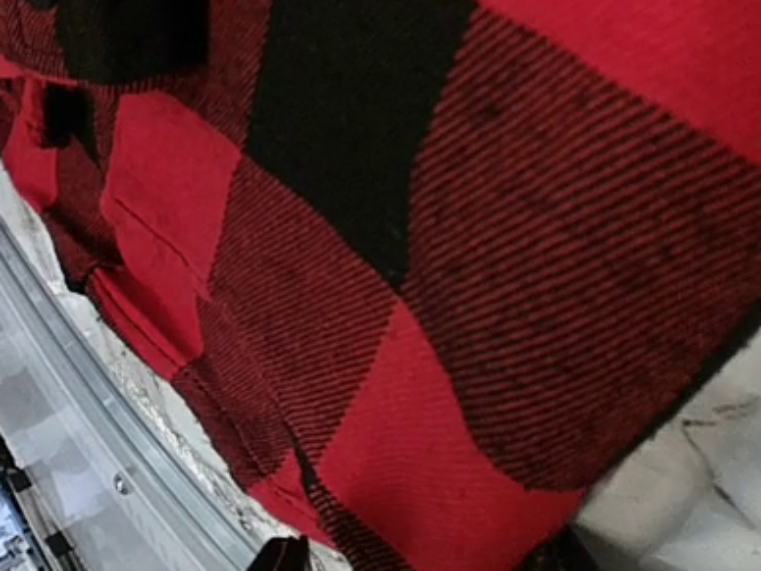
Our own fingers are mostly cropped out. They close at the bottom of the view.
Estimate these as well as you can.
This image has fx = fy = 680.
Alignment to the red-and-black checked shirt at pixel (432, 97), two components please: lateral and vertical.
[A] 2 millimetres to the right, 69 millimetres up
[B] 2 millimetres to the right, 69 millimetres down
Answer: A
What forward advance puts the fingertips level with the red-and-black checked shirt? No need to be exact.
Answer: 8 millimetres
